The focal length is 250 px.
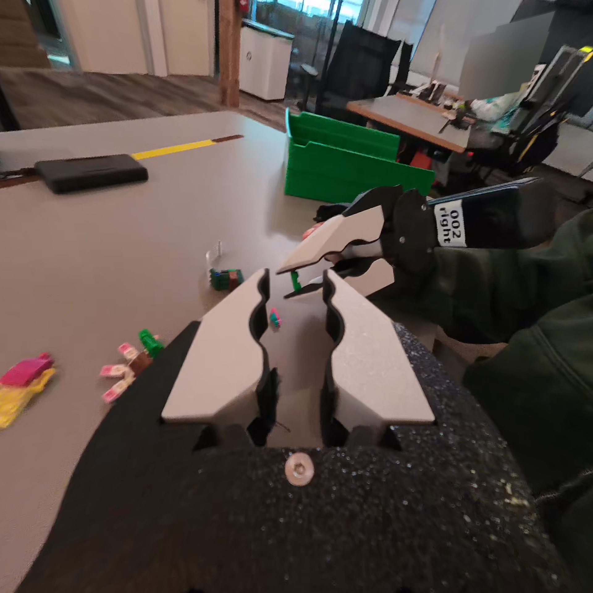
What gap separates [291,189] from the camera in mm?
486

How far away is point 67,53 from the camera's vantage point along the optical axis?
8.948ft

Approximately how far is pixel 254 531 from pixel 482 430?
56 mm

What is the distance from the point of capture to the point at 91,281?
0.266 meters

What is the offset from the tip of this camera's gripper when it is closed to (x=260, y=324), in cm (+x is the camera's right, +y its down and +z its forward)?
(-1.5, 2.7, -4.8)

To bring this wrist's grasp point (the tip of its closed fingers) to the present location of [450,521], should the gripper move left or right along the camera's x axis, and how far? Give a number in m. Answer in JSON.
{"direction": "right", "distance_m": 0.027}

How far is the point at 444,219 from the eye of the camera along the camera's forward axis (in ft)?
0.721

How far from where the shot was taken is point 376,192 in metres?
0.199

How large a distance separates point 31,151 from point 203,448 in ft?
1.945

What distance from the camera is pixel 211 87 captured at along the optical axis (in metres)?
3.740

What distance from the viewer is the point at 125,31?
3.037m

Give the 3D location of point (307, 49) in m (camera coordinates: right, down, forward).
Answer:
(0.194, -4.377, 4.405)

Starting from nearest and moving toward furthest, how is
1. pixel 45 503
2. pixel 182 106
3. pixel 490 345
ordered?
1. pixel 45 503
2. pixel 490 345
3. pixel 182 106

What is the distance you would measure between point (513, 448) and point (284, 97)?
5.494 meters

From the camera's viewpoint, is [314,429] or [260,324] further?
[314,429]

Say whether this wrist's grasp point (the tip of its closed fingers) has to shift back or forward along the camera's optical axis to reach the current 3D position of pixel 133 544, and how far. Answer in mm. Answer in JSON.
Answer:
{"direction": "back", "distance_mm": 112}

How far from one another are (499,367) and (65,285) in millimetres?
454

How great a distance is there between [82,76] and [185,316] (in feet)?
13.926

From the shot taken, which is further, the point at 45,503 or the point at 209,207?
the point at 209,207

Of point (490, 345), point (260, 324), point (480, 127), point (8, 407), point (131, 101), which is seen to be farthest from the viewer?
point (131, 101)

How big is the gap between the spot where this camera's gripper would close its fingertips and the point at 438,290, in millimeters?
231

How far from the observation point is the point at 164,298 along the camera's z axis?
0.272m

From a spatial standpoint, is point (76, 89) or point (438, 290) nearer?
point (438, 290)

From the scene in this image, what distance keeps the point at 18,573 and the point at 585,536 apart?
337mm

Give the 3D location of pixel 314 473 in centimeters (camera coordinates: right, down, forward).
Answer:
(0.4, 3.5, 5.0)

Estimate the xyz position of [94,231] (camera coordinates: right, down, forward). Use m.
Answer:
(-0.255, -0.083, 0.315)

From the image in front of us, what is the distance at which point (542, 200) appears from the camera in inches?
6.14
